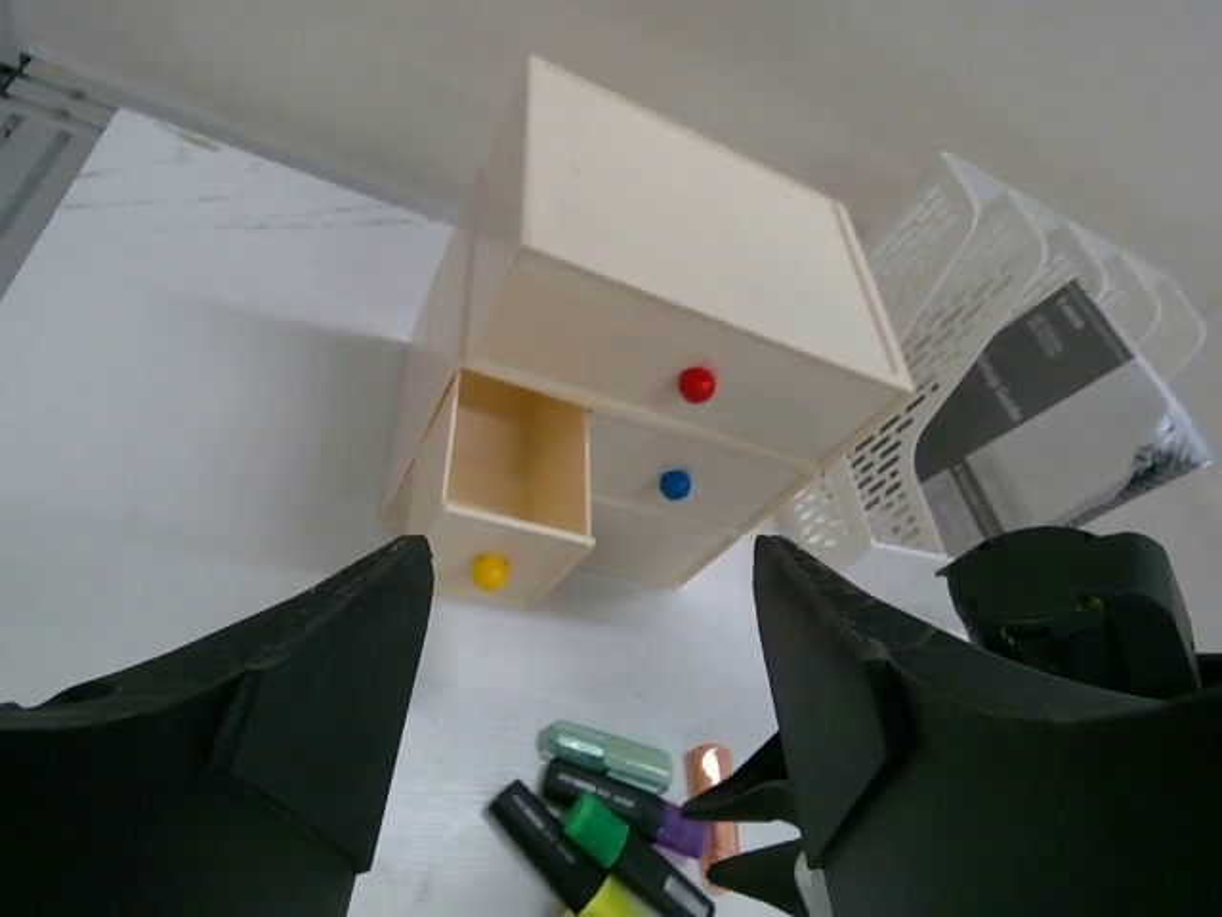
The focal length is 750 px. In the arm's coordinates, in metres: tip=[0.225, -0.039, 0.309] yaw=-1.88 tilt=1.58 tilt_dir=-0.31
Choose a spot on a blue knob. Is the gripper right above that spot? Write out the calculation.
Blue knob: at (676, 482)
Where the gripper would land: (314, 860)
Error right in the picture ≈ 0.140 m
Error up in the picture ≈ 0.195 m
Picture right, in the arm's axes = (cos(yaw), sin(yaw)) = (cos(-1.88), sin(-1.88)) = (-0.304, -0.953)
Picture up, in the arm's axes = (-sin(yaw), cos(yaw)) = (0.953, -0.304)
Move = error right × picture right + error up × picture up = 0.140 × (-0.304, -0.953) + 0.195 × (0.953, -0.304) = (0.143, -0.193) m
Goal = tip + move = (0.225, -0.039) + (0.143, -0.193) = (0.368, -0.232) m
Distance to move = √(0.143² + (-0.193)²) = 0.240 m
Lined up (within 0.02 m)? 0.240 ≥ 0.02, so no
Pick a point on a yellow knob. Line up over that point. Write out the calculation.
Yellow knob: at (489, 568)
Where the gripper would land: (314, 860)
Error right in the picture ≈ 0.033 m
Error up in the picture ≈ 0.106 m
Picture right, in the arm's axes = (cos(yaw), sin(yaw)) = (cos(-1.88), sin(-1.88)) = (-0.304, -0.953)
Picture up, in the arm's axes = (-sin(yaw), cos(yaw)) = (0.953, -0.304)
Move = error right × picture right + error up × picture up = 0.033 × (-0.304, -0.953) + 0.106 × (0.953, -0.304) = (0.091, -0.064) m
Goal = tip + move = (0.225, -0.039) + (0.091, -0.064) = (0.316, -0.103) m
Distance to move = √(0.091² + (-0.064)²) = 0.111 m
Lined up before moving (within 0.02 m)? 0.111 ≥ 0.02, so no
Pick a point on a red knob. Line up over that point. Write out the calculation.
Red knob: at (697, 383)
Where the gripper would land: (314, 860)
Error right in the picture ≈ 0.105 m
Error up in the picture ≈ 0.189 m
Picture right, in the arm's axes = (cos(yaw), sin(yaw)) = (cos(-1.88), sin(-1.88)) = (-0.304, -0.953)
Picture up, in the arm's axes = (-sin(yaw), cos(yaw)) = (0.953, -0.304)
Move = error right × picture right + error up × picture up = 0.105 × (-0.304, -0.953) + 0.189 × (0.953, -0.304) = (0.148, -0.158) m
Goal = tip + move = (0.225, -0.039) + (0.148, -0.158) = (0.373, -0.197) m
Distance to move = √(0.148² + (-0.158)²) = 0.216 m
Lined up before moving (within 0.02 m)? 0.216 ≥ 0.02, so no
